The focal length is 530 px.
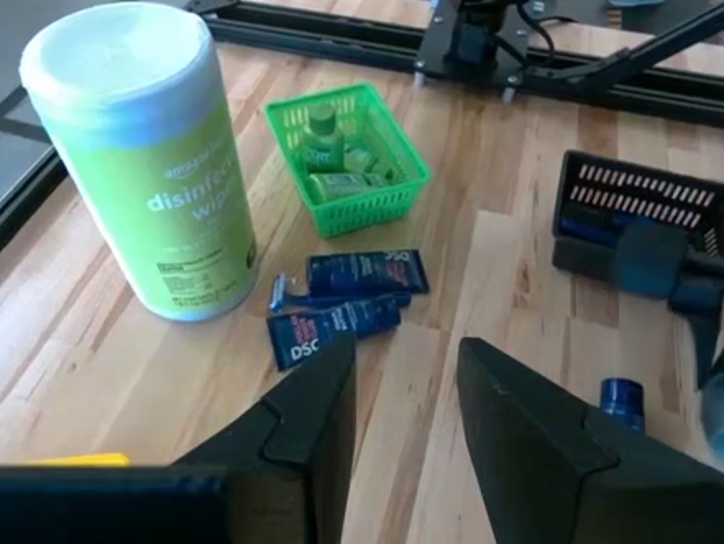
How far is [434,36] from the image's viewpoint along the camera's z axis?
65.4 centimetres

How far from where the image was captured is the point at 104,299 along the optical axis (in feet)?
1.466

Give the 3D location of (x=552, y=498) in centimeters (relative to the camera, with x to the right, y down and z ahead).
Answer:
(2.3, 2.8, 6.5)

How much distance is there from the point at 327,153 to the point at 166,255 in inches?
6.74

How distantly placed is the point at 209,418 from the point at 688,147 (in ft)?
1.851

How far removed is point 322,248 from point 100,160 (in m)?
0.223

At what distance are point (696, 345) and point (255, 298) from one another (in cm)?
32.6

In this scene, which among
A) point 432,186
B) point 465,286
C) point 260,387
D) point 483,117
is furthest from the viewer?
point 483,117

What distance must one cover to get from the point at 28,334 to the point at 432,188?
0.382m

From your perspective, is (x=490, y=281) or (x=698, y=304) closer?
(x=698, y=304)

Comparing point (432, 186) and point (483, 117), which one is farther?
point (483, 117)

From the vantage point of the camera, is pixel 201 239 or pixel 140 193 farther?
pixel 201 239

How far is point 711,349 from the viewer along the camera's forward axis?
0.335m

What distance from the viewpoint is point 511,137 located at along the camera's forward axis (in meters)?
0.585

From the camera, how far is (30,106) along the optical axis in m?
2.014

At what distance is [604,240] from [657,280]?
6.86 inches

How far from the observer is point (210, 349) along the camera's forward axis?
0.420 meters

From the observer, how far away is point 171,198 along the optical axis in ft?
1.069

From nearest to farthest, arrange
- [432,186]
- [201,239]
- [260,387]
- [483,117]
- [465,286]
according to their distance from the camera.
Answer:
1. [201,239]
2. [260,387]
3. [465,286]
4. [432,186]
5. [483,117]

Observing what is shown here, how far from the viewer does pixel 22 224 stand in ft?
1.621

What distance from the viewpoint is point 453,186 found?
53.7cm

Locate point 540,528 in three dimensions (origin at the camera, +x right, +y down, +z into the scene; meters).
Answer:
(0.023, 0.033, 0.069)

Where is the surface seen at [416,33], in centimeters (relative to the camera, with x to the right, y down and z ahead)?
(6.9, -30.2, 67.6)
